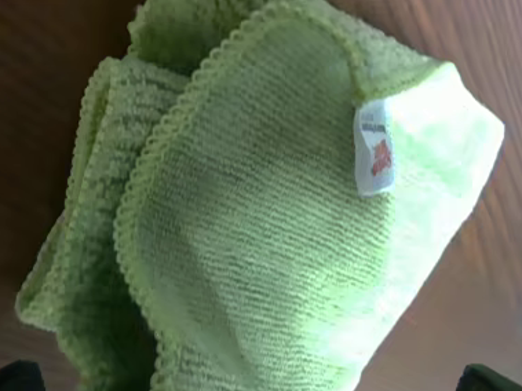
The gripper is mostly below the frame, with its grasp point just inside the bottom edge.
Measured at the fingertips, my distance to the cloth located at column 221, row 302 is 1 inch.
